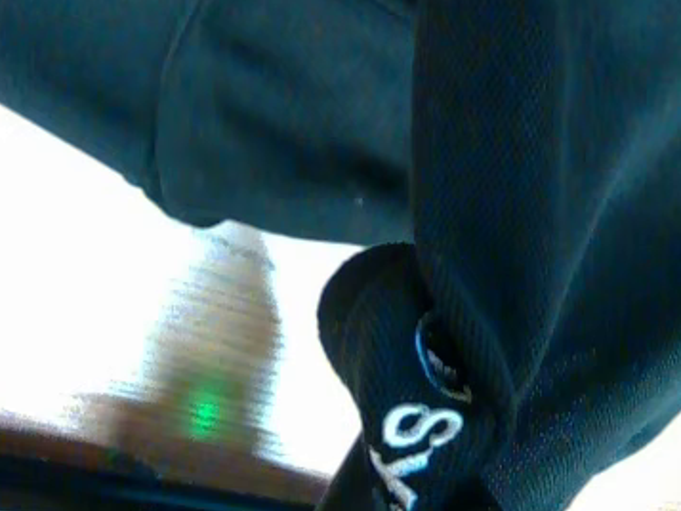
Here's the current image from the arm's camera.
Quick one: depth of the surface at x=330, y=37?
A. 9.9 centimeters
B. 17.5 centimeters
B. 17.5 centimeters
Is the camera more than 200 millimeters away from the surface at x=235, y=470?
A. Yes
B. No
A. Yes
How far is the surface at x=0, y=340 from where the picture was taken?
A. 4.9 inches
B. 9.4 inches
B. 9.4 inches
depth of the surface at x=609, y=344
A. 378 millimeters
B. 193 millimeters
B. 193 millimeters
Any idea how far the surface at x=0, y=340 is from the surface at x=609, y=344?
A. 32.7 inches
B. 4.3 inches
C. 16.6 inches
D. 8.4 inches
D. 8.4 inches
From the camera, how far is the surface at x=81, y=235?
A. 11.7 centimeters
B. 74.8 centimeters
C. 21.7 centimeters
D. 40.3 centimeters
C. 21.7 centimeters
